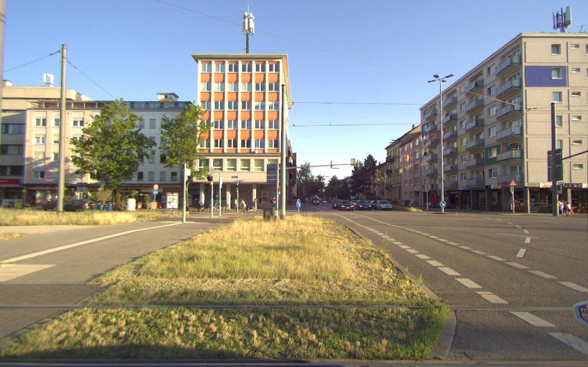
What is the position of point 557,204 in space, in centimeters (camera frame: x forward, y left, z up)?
(3213, -2779, -195)

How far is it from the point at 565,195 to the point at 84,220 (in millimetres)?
47770

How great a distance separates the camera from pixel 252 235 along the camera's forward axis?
9764mm

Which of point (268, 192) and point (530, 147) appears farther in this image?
point (268, 192)

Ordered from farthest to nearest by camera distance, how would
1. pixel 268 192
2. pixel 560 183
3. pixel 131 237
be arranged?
pixel 268 192 → pixel 560 183 → pixel 131 237

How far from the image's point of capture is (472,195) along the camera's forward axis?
155 feet

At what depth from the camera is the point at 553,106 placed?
3638 cm

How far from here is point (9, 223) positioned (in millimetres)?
14579

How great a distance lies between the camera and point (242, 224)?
41.2ft

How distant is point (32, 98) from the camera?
62.8 meters

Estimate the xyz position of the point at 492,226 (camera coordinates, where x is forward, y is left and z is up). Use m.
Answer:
(13.69, -8.93, -1.78)

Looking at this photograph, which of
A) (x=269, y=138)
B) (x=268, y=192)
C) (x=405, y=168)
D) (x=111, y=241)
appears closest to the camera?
(x=111, y=241)

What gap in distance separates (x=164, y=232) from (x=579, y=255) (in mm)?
12090

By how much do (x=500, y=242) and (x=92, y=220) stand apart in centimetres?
1734

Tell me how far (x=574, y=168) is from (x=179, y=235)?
45604 millimetres

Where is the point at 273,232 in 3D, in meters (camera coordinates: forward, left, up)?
(10.62, 0.81, -1.58)

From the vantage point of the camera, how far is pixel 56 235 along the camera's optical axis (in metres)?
9.92

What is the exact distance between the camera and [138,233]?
10417 mm

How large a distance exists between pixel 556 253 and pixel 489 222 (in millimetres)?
9599

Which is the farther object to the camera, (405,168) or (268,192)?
(405,168)

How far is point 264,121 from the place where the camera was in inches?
1797

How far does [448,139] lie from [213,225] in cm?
5291

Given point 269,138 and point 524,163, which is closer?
point 524,163
